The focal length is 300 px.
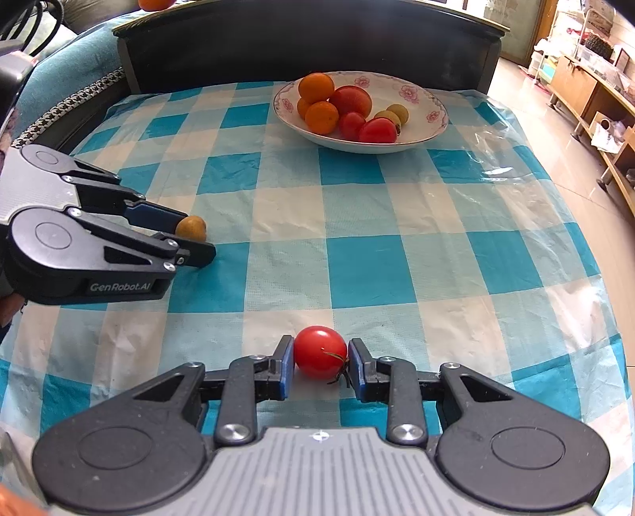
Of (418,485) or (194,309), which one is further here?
(194,309)

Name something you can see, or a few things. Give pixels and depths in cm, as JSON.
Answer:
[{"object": "loose red tomato", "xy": [320, 352], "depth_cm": 12.8}]

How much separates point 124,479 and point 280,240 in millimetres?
182

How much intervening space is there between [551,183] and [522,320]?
164mm

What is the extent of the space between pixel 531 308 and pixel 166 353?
24.3 cm

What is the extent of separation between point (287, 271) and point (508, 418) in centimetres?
15.7

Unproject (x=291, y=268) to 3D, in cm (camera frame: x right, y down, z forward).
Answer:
(-1.9, -0.5, 19.3)

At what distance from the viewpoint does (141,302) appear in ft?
0.579

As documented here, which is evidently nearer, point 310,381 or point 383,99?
point 310,381

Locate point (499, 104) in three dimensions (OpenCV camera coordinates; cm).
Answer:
(24.9, -23.9, 30.4)

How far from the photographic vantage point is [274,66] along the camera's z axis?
0.335m

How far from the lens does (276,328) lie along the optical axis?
171 mm

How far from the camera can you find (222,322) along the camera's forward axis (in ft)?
0.565

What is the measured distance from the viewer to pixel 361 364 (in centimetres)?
10.6

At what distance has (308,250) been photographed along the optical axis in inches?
7.90

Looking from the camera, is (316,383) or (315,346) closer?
(315,346)

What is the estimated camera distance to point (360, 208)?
220 millimetres

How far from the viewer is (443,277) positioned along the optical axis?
187 mm
